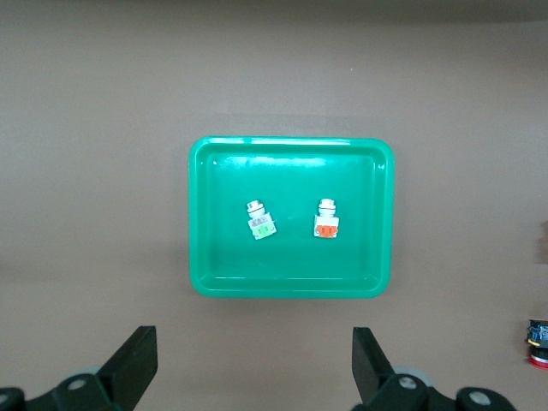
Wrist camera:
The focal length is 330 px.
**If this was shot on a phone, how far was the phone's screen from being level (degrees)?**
4 deg

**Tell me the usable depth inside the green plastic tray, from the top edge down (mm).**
29 millimetres

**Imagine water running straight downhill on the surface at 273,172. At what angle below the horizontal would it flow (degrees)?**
0 deg

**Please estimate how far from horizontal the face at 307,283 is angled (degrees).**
64 deg

